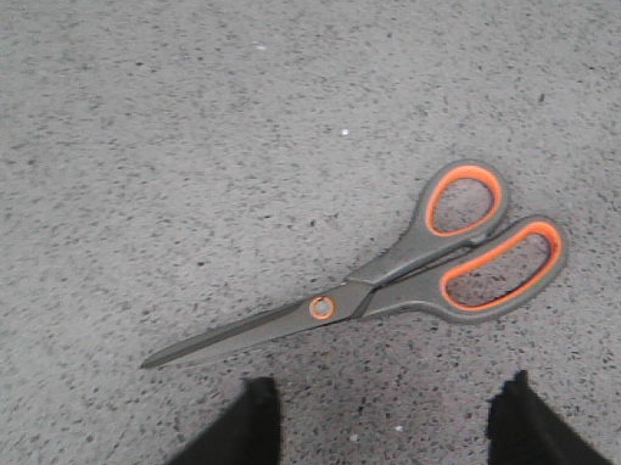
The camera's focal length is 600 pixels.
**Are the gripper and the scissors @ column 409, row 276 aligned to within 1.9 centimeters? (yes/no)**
no

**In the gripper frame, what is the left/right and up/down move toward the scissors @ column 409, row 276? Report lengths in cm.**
right 1.1 centimeters, then down 3.6 centimeters

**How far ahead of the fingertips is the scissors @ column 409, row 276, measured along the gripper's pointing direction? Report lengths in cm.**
15.8 centimeters

